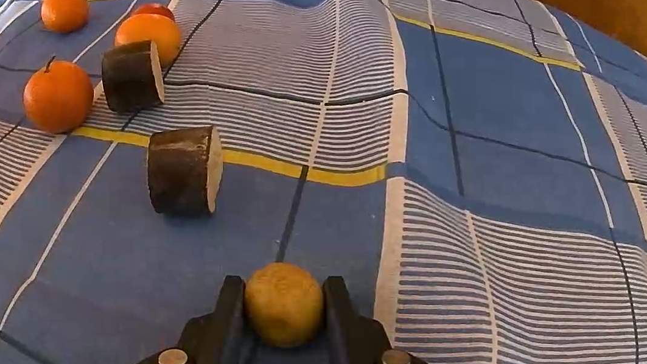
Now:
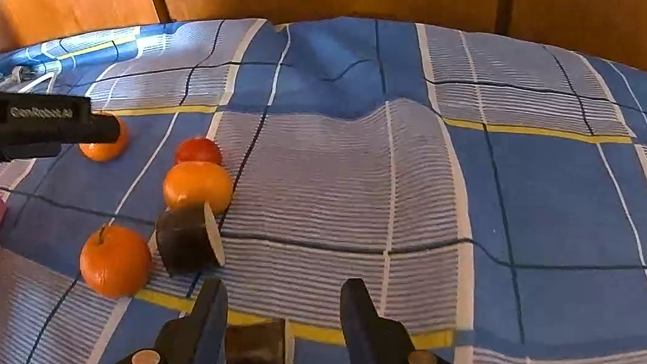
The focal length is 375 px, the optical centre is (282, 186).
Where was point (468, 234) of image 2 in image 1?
[404, 89]
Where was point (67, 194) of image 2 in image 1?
[22, 60]
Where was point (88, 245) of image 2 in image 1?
[33, 79]
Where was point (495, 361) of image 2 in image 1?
[430, 198]
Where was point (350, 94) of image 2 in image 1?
out of view
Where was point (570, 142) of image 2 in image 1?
[516, 55]
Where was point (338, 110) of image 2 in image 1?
[291, 0]
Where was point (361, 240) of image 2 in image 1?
[299, 91]
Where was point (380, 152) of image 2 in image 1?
[327, 28]
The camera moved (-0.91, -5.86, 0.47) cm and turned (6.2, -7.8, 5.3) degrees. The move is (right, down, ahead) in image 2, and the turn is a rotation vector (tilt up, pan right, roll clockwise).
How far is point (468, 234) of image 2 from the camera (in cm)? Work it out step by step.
Same point in image 1: (404, 89)
Lens distortion: too large to triangulate
Depth by eye ≈ 15.8 cm
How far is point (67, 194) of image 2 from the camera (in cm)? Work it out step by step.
Same point in image 1: (22, 60)
Lens distortion: too large to triangulate
Depth by eye ≈ 24.9 cm
